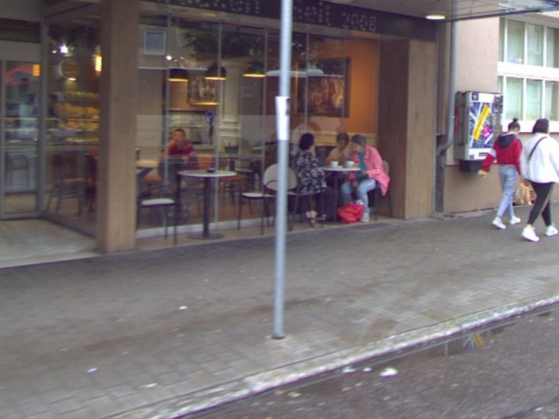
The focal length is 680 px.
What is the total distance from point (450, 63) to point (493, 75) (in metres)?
1.14

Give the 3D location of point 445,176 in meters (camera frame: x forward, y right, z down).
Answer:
(10.47, 2.60, -0.49)

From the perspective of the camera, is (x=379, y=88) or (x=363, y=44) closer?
(x=379, y=88)

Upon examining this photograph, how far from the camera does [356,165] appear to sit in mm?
9416

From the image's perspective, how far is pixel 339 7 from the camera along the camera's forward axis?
8596 millimetres

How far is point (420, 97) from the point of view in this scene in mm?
9932

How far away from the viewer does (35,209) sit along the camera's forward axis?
962 cm

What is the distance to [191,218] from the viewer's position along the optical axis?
961 centimetres

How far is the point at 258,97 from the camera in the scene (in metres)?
13.5

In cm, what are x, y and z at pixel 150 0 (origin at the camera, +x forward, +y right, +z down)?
(720, -139, -218)

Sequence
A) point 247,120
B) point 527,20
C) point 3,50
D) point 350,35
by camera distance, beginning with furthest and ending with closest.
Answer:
1. point 247,120
2. point 527,20
3. point 350,35
4. point 3,50

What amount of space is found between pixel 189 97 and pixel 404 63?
711 centimetres

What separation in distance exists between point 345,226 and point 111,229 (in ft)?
10.8

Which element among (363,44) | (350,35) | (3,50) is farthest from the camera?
(363,44)

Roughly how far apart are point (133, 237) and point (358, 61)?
17.0 feet

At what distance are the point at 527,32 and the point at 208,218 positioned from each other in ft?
22.2

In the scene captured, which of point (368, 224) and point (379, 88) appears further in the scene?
point (379, 88)

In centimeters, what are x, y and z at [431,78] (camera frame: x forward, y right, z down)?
(1007, 232, -191)

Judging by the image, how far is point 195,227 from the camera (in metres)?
8.59

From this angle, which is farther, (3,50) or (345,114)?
(345,114)

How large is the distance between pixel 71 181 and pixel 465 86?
612 cm

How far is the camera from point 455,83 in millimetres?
10086

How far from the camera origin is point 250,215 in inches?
389
